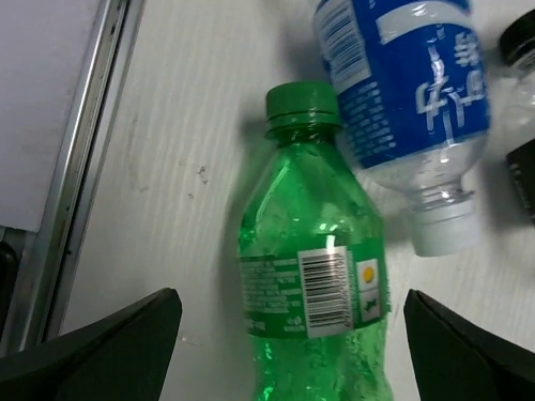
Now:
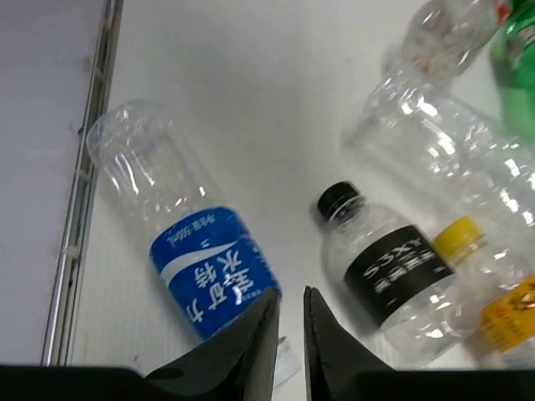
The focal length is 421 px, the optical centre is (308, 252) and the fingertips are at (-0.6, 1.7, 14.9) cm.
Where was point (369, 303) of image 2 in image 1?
out of view
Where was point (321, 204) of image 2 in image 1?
[508, 35]
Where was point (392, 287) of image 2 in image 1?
out of view
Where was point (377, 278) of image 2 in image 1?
out of view
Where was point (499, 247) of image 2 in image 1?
out of view
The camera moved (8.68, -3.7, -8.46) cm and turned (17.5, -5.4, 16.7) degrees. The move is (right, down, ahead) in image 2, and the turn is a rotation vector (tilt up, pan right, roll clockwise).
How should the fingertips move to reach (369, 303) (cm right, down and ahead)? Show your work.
Match in image 1: out of view, so can't triangulate
Depth by eye ≈ 26.8 cm
Right of the camera = (x - centre x) · depth / focal length = (369 - 308) · 26.8 / 421 = 3.9 cm
Down from the camera = (y - centre y) · depth / focal length = (303 - 252) · 26.8 / 421 = 3.2 cm
From the fingertips = (right, down, depth) - fingertips = (3.9, 3.2, 26.8) - (-0.6, 1.7, 14.9) = (4.5, 1.5, 11.9) cm
If I closed now, would that point be between the fingertips? no
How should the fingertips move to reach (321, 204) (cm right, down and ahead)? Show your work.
Match in image 1: (508, 35)
Lens distortion: small
With the camera's turn undone = (508, 35) rotated by (-17.5, 5.4, -16.7) degrees = (482, 125)
Shift in x = 482 - 321 = 161 px
Pixels from centre = 482 - 308 = 174 px
Depth = (focal length · move right - pixels from centre · move ahead) / shift = (421 · 8.68 - 174 · (-8.46)) / 161 = (3654.28 - (-1472.04)) / 161 = 5126.32 / 161 = 31.8 cm
Right of the camera = (x - centre x) · depth / focal length = (321 - 308) · 31.8 / 421 = 1.0 cm
Down from the camera = (y - centre y) · depth / focal length = (204 - 252) · 31.8 / 421 = -3.6 cm
From the fingertips = (right, down, depth) - fingertips = (1.0, -3.6, 31.8) - (-0.6, 1.7, 14.9) = (1.6, -5.3, 16.9) cm
If I closed now, would that point be between the fingertips? no
